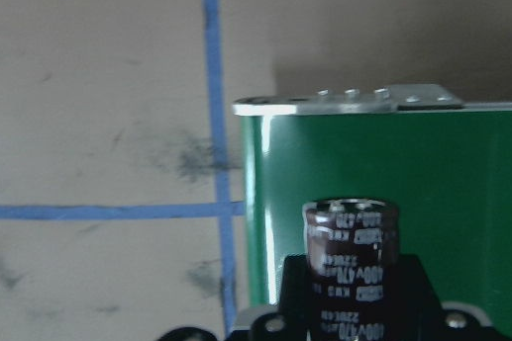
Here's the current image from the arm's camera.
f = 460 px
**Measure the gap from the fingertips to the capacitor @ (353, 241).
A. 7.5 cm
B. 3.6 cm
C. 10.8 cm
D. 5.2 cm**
D

